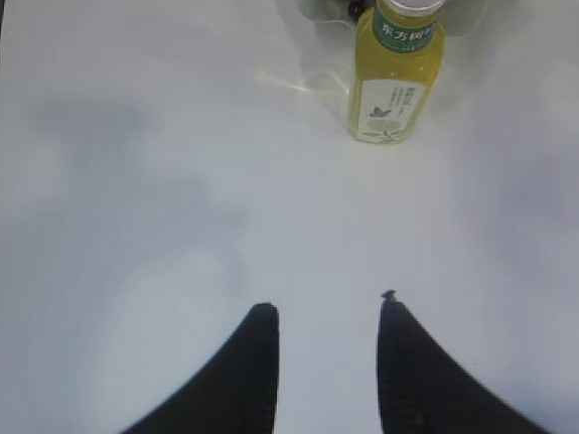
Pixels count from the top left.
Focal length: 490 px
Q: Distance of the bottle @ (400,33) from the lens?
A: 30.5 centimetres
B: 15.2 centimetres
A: A
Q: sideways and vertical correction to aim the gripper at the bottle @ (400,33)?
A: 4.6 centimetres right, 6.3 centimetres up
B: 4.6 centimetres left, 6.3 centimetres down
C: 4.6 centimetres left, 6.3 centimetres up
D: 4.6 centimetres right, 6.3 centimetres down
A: A
